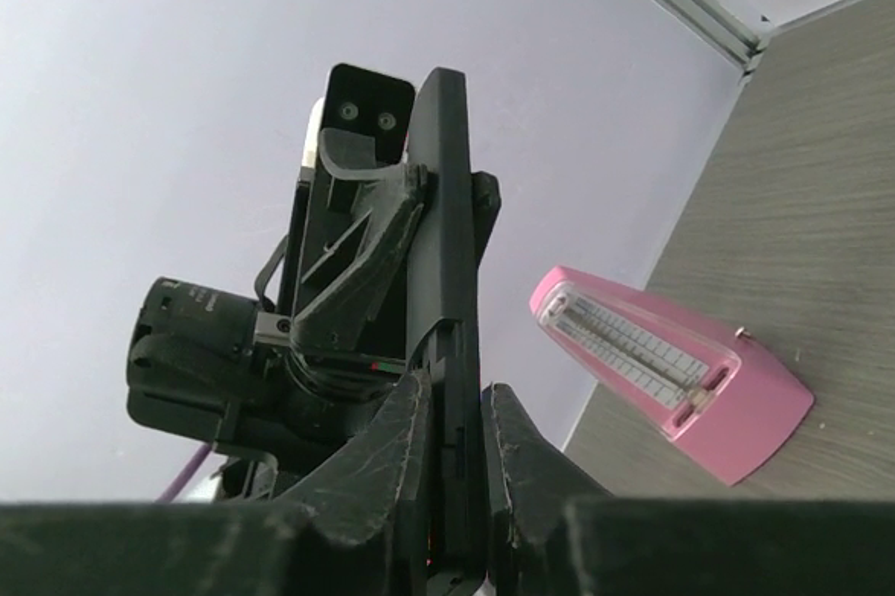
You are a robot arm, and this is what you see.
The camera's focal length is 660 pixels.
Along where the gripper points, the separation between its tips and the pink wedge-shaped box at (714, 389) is 17.7 centimetres.
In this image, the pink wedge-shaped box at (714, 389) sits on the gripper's right.
